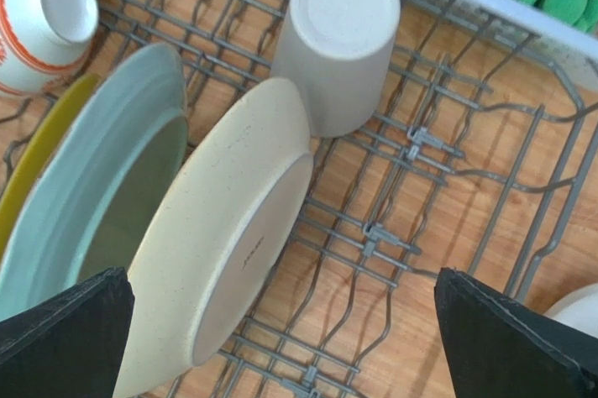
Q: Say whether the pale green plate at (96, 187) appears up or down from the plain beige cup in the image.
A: Down.
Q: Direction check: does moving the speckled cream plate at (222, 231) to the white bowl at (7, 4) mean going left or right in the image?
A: Left.
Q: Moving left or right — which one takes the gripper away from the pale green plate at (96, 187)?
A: Right.
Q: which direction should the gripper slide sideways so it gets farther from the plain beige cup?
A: Left.
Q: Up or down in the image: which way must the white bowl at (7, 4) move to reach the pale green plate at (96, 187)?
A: Down.
